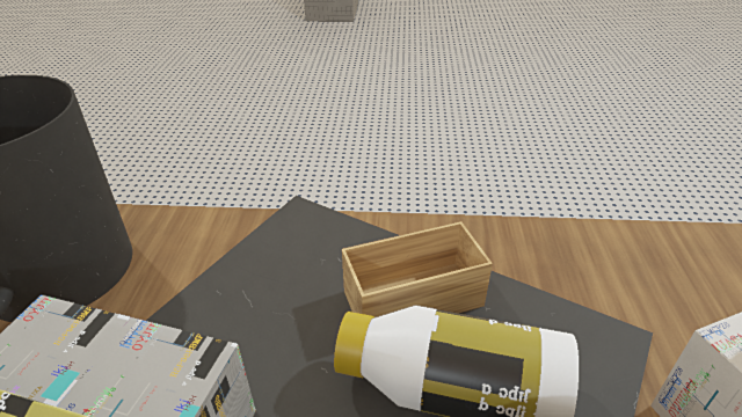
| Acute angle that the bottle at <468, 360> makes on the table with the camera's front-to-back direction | 76 deg |
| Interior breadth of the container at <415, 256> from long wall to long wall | 3.5 cm |
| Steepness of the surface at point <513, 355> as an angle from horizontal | 14 deg |
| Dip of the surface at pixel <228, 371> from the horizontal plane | 89 deg |
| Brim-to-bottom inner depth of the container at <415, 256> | 3.4 cm |
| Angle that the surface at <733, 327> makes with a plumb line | 90 deg |
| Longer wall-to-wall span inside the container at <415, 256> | 7.2 cm |
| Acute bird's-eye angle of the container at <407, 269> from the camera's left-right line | 18 deg |
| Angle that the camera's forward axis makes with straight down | 52 deg |
